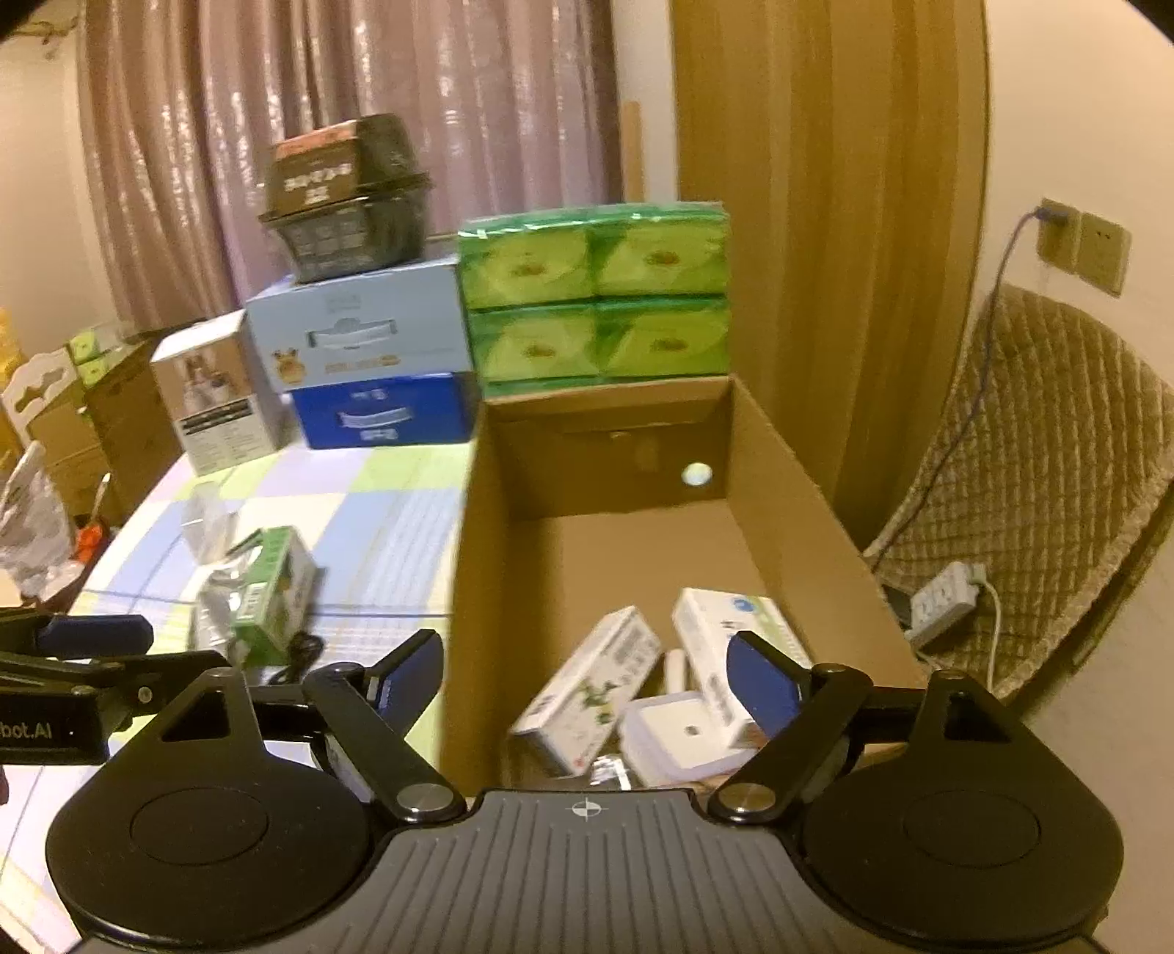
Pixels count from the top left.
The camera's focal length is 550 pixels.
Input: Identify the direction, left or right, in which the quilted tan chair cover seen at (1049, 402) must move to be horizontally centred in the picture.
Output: left
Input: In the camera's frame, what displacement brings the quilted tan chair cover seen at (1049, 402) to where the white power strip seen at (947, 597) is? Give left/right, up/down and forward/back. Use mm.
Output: 91 mm left / 252 mm down / 125 mm forward
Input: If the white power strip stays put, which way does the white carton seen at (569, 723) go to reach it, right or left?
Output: right
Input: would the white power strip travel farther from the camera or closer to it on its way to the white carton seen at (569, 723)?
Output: closer
